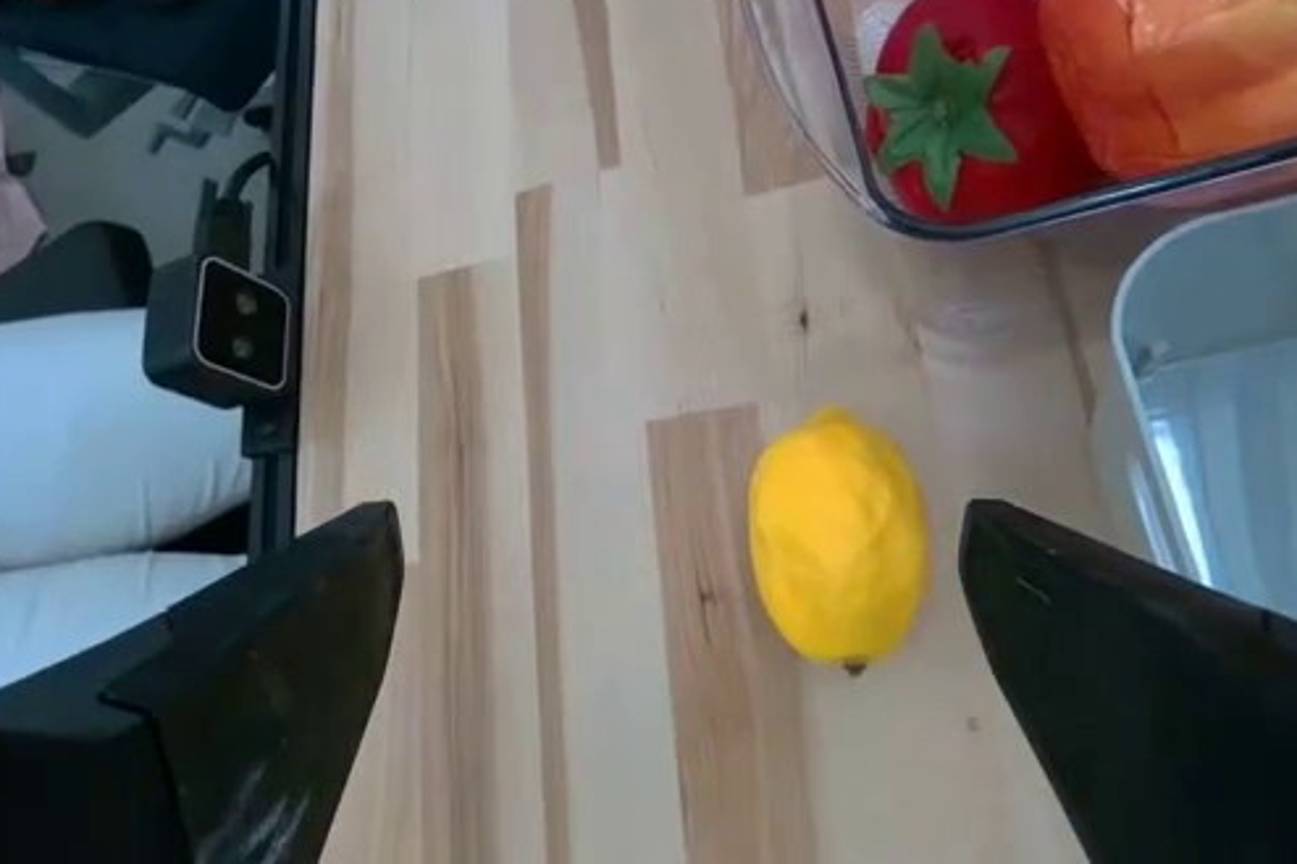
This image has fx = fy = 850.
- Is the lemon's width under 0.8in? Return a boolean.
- False
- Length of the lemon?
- 2.7in.
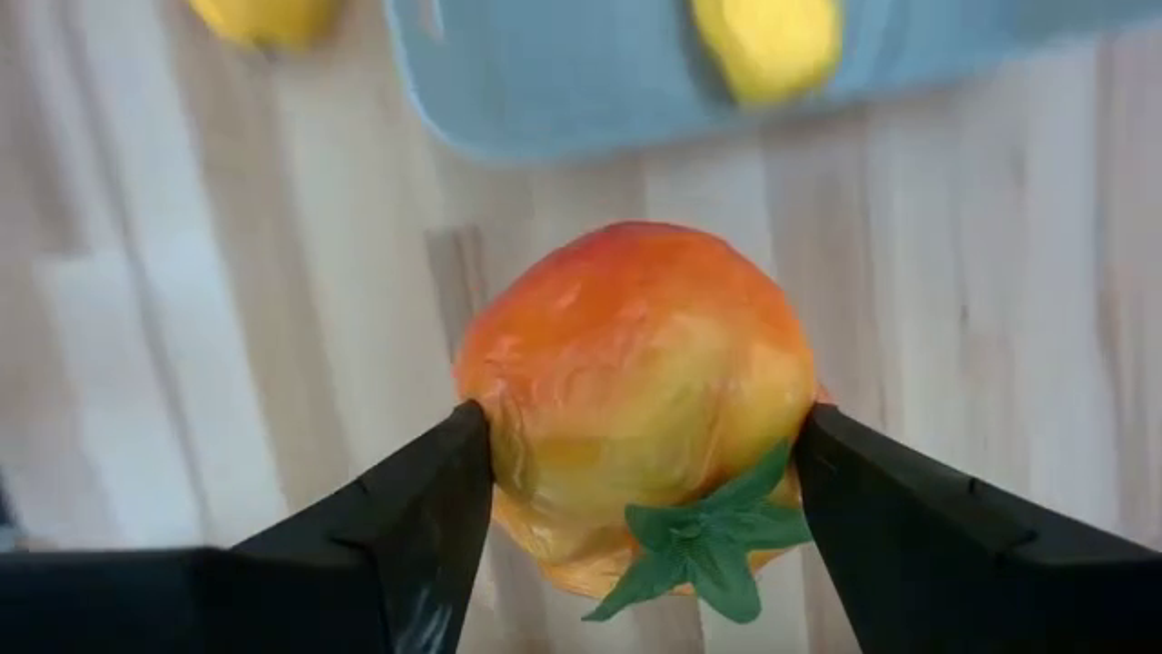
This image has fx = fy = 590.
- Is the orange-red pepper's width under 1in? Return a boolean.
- False
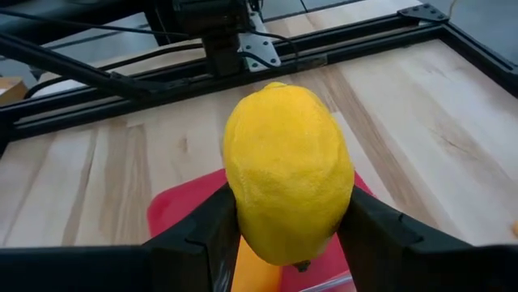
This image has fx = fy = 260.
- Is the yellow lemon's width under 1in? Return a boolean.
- False
